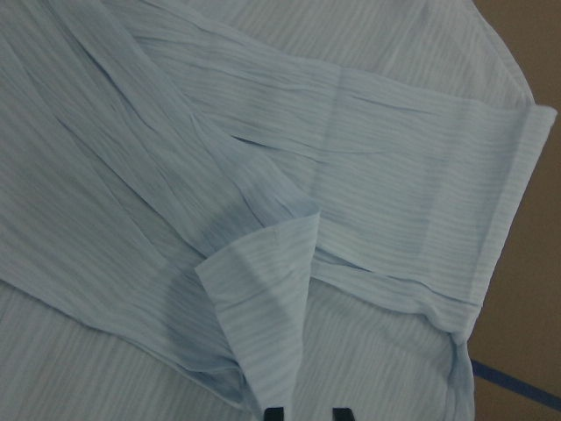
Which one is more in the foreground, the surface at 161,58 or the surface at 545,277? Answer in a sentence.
Of the surface at 161,58 and the surface at 545,277, the lower depth value goes to the surface at 161,58.
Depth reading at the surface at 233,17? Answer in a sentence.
The surface at 233,17 lies at roughly 24.9 cm from the camera.
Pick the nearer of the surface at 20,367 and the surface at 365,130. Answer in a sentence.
Out of the surface at 20,367 and the surface at 365,130, closest to the camera is the surface at 20,367.
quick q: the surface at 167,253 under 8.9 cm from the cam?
no
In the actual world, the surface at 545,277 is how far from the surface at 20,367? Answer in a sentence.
The surface at 545,277 and the surface at 20,367 sit about 36.5 cm from each other.
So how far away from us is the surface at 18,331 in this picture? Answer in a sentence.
The surface at 18,331 sits 19.5 cm from the camera.
